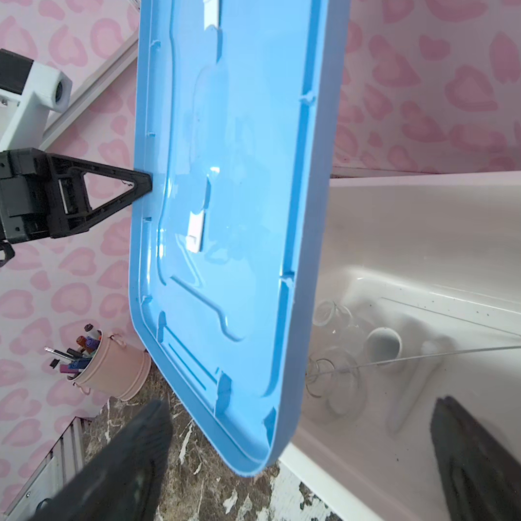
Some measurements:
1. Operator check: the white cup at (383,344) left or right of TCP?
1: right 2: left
1
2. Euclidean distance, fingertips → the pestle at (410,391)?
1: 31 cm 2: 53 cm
1
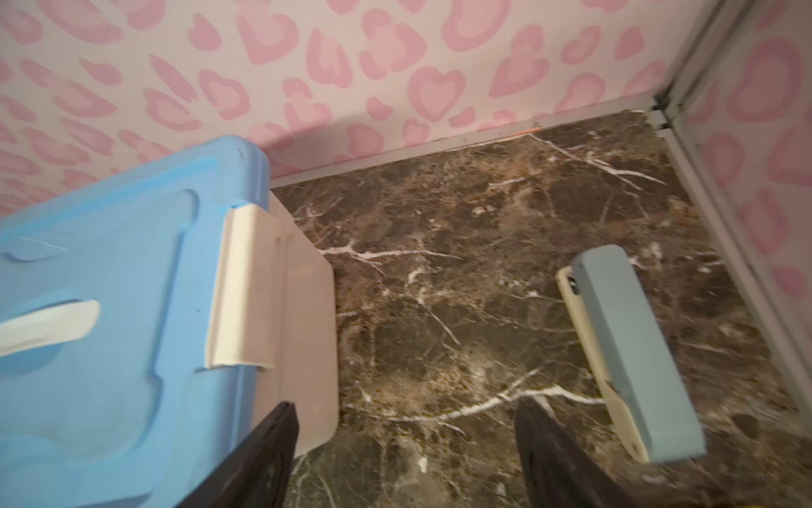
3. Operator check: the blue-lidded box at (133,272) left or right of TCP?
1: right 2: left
2
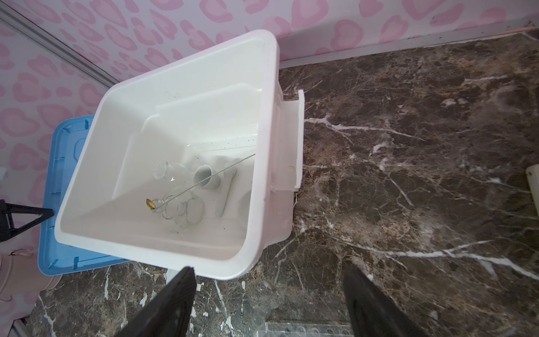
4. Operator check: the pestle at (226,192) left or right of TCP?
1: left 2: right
1
